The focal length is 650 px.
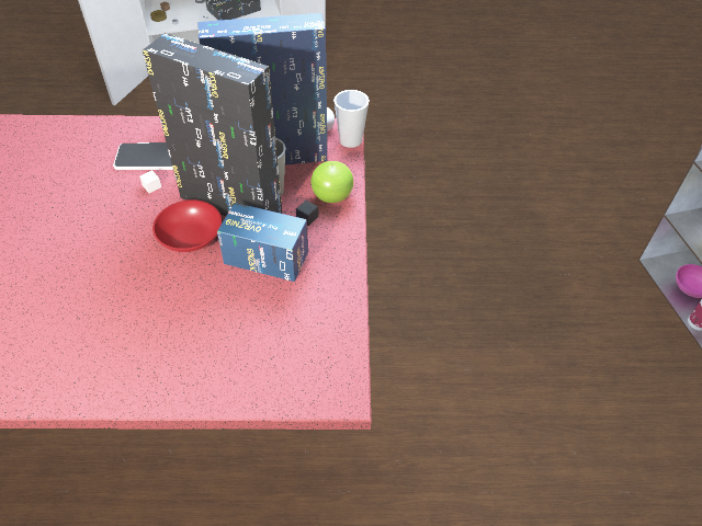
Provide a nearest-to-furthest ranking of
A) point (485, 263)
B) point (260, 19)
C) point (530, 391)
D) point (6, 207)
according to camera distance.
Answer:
point (260, 19) → point (6, 207) → point (530, 391) → point (485, 263)

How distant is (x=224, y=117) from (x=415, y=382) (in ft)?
4.12

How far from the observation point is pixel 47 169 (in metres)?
1.22

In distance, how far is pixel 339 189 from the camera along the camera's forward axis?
1.13 meters

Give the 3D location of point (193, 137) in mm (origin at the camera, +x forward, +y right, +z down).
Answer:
(1035, -252, -201)

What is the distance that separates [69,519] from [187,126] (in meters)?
1.24

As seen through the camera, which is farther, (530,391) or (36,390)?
(530,391)

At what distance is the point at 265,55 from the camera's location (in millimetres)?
1055

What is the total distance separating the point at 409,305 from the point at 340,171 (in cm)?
112.5

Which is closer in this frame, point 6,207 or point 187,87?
point 187,87

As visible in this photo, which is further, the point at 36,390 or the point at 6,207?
the point at 6,207

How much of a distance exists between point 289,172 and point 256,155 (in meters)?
0.24

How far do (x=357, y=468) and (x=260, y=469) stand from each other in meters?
0.27

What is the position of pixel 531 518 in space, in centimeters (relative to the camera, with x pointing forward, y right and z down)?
(174.6, 48.7, 69.2)

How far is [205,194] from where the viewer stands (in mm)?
1133

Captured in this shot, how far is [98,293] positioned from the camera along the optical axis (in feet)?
3.41

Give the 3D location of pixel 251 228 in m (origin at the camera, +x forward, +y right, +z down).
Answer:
(1.025, -0.157, -0.055)

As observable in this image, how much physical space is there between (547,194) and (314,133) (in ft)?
5.24

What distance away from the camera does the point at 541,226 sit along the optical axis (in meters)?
2.44

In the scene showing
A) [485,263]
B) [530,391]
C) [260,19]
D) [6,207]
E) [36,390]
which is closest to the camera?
[36,390]

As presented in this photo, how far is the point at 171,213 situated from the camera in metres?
1.13

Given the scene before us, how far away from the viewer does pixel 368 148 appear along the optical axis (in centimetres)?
271.0

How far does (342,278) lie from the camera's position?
1.07 metres
